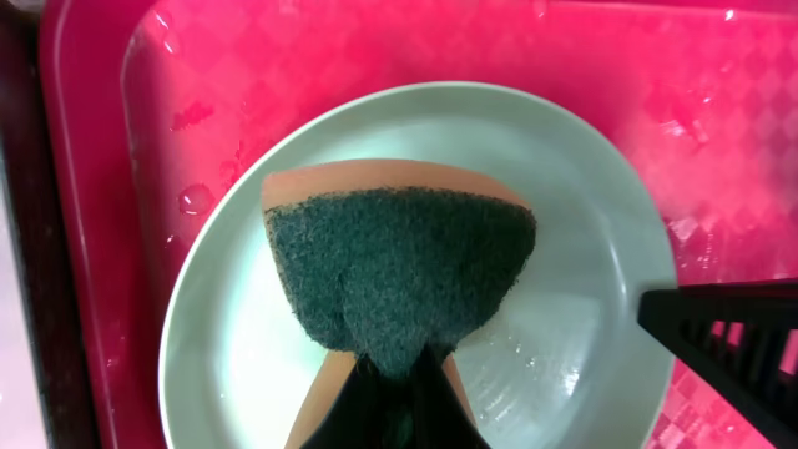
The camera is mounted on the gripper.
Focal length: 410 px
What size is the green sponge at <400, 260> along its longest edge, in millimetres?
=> around 52 mm
